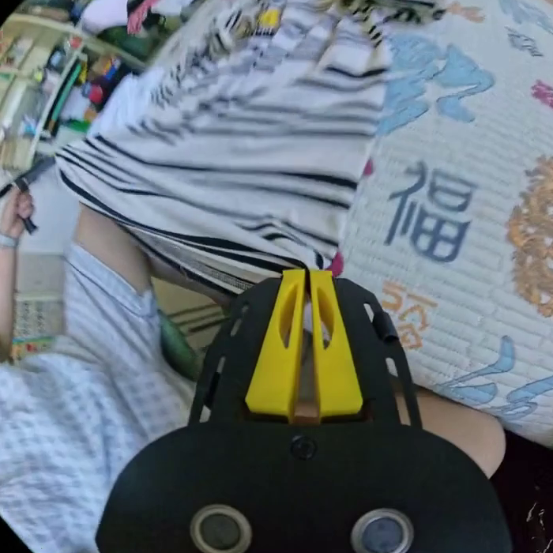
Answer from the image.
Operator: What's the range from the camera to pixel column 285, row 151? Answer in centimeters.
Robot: 25.4 cm
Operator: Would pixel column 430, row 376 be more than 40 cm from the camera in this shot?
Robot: nope
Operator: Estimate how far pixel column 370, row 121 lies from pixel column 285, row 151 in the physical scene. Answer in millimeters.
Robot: 109 mm
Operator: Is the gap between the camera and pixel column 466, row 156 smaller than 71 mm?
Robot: nope
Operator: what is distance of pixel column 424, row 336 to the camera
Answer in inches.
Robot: 7.2 in
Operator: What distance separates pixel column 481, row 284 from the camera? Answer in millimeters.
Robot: 152 mm
